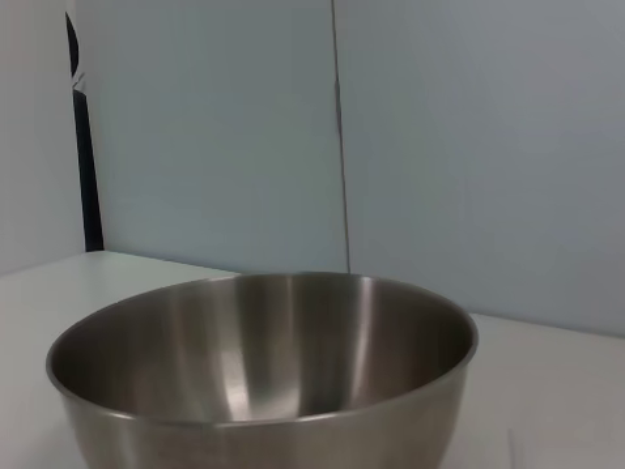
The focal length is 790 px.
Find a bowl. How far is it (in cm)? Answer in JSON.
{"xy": [266, 366], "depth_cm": 52.4}
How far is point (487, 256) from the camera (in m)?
0.685
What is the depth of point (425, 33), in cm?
68.5
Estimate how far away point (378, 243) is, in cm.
75.9
